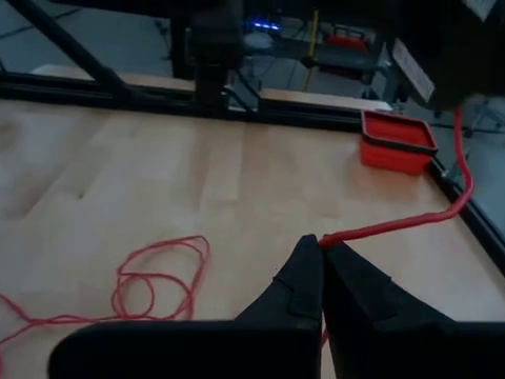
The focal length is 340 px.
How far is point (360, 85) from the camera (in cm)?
314.2
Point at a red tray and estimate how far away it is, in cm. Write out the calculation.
Position in the image: (398, 145)
Edges: (362, 136), (437, 151)
Size in the image = sqrt((437 - 362)**2 + (151 - 136)**2) = 76 px
Real size ~ 11.2 cm
Depth = focal length * real size / size in the image = 340 * 11.2 / 76 = 50.1 cm
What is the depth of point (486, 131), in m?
2.820
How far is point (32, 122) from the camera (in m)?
0.496
